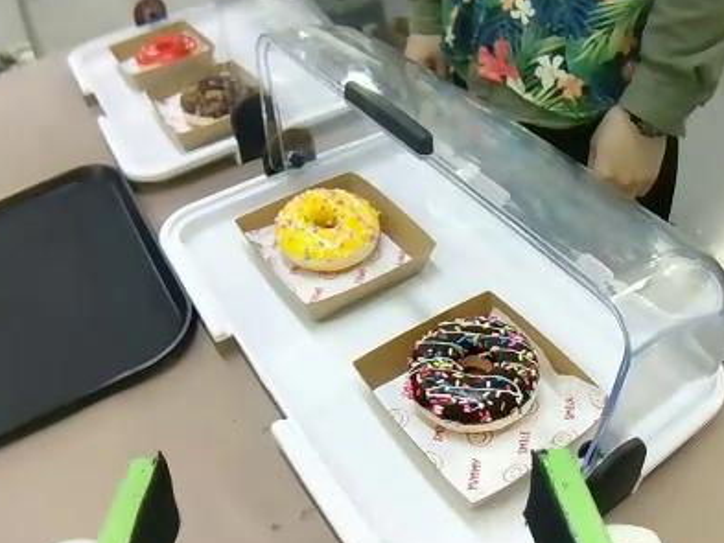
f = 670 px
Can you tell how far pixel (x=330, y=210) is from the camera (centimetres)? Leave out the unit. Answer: 60.4
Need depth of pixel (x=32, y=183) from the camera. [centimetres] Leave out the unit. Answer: 75.6
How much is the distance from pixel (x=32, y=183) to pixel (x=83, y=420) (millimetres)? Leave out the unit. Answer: 390
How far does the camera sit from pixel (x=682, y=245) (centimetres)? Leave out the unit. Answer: 35.6
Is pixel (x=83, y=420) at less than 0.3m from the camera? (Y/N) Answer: N
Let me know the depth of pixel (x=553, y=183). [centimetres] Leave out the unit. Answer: 38.8
